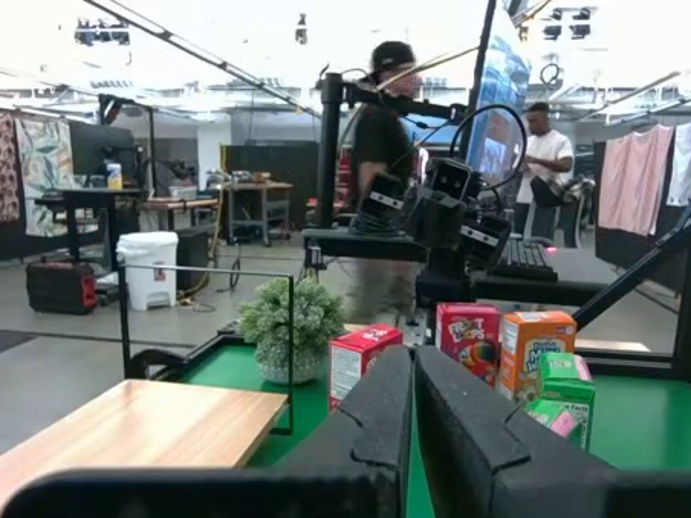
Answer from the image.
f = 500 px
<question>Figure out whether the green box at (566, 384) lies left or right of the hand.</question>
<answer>Right.</answer>
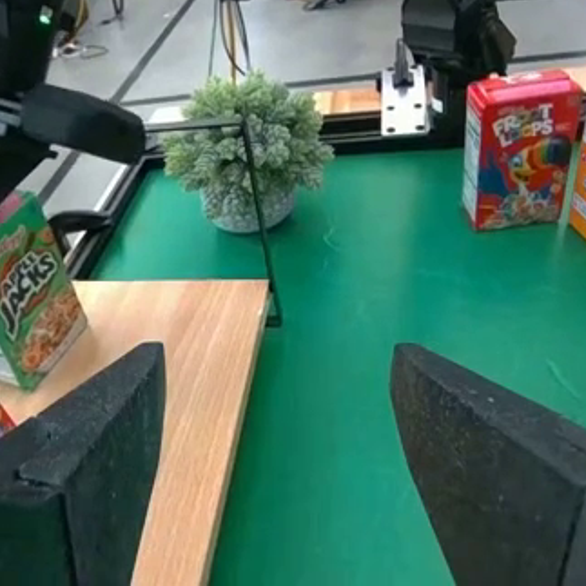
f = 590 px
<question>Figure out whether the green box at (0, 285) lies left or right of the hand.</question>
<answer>Left.</answer>
